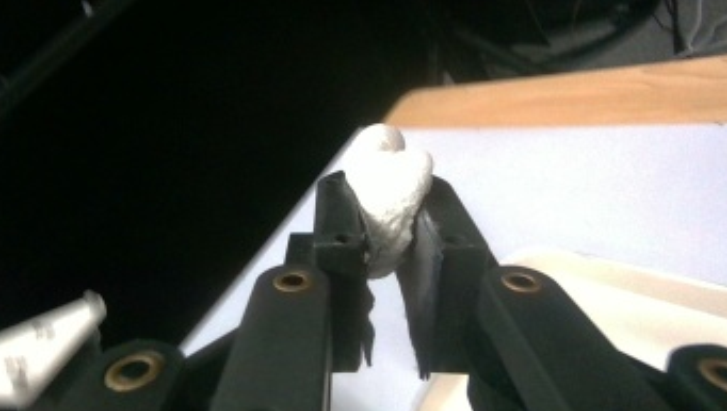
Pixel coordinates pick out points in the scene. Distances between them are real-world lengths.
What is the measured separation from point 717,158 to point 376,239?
301mm

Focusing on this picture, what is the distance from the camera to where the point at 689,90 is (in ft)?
1.22

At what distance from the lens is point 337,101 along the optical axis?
4.025 feet

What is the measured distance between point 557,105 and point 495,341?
1.446ft

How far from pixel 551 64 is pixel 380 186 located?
1.61 metres

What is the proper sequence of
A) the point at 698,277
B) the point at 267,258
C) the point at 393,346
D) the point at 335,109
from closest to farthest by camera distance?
the point at 698,277
the point at 393,346
the point at 267,258
the point at 335,109

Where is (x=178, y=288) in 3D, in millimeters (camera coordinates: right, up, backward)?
(-425, -190, -1042)

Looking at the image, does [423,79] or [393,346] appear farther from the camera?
[423,79]

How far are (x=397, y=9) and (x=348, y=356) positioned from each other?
1.35 metres

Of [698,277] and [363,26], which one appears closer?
[698,277]

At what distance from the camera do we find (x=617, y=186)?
0.33 m

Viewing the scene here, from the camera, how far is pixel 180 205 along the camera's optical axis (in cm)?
101.6

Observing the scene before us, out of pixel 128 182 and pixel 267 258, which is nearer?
pixel 267 258

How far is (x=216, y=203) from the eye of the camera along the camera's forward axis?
106.2cm

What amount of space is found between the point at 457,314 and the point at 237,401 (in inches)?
1.71

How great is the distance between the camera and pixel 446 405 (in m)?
0.29

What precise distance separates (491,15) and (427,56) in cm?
28.7

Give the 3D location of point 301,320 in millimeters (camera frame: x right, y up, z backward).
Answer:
(-8, -15, -61)

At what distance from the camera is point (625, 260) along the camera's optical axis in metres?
0.29

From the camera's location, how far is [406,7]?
4.279ft

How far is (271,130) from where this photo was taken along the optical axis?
1.12 metres

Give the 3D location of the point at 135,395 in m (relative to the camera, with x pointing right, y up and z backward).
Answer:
(-0.026, -0.021, -0.051)

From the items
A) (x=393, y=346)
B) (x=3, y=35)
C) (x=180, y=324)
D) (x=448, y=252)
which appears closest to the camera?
(x=448, y=252)
